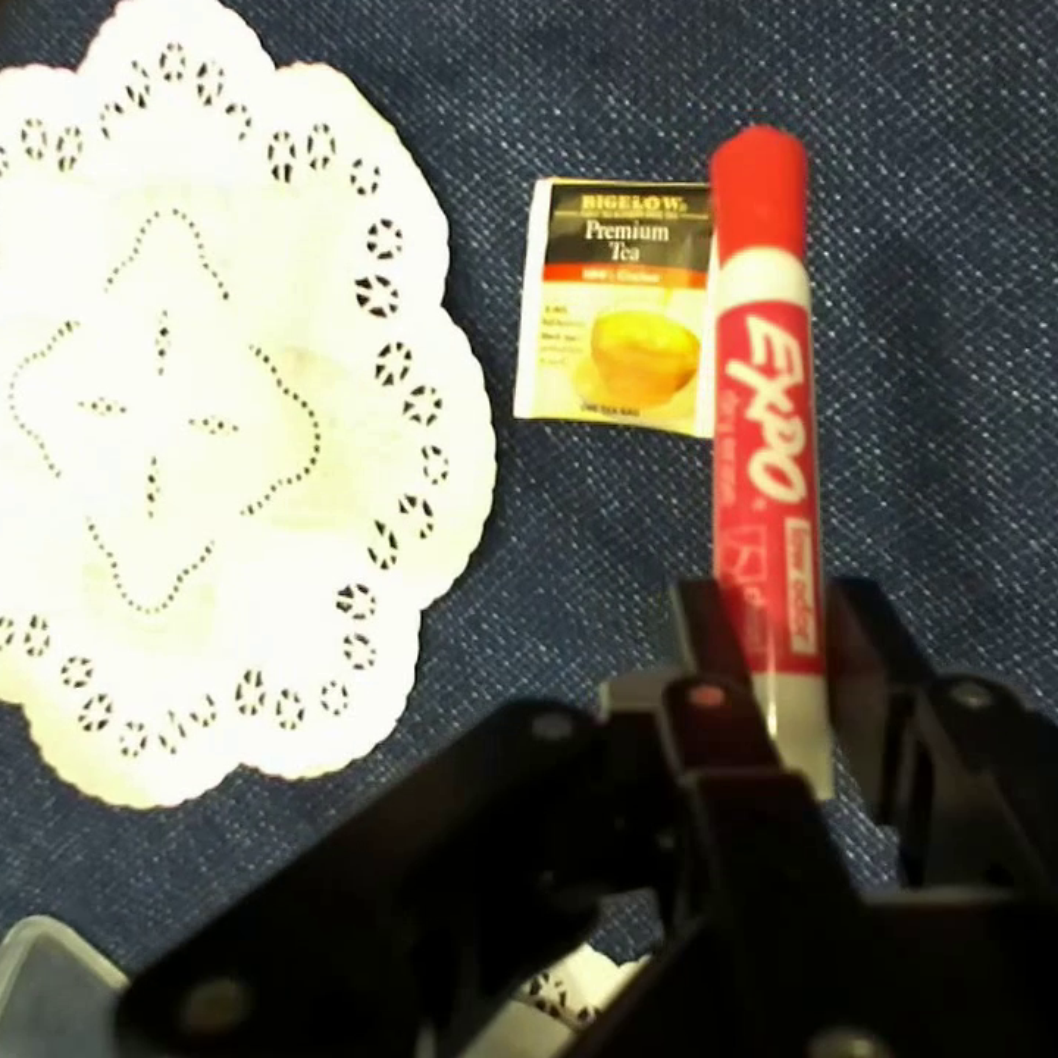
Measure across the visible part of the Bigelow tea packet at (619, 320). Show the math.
Real size ≈ 6.1 cm
Endpoints: (611, 423), (630, 182)
Size in the image = √((630 − 611)² + (423 − 182)²) = 242 px
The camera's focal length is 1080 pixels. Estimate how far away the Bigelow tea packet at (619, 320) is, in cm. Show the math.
Depth = focal length × real size ÷ size in the image = 1080 × 6.1 ÷ 242 = 27.2 cm
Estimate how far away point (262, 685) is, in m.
0.329
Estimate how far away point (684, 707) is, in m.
0.126
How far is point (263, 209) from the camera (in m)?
0.316
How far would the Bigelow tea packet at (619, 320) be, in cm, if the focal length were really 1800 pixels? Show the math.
Depth = focal length × real size ÷ size in the image = 1800 × 6.1 ÷ 242 = 45.4 cm
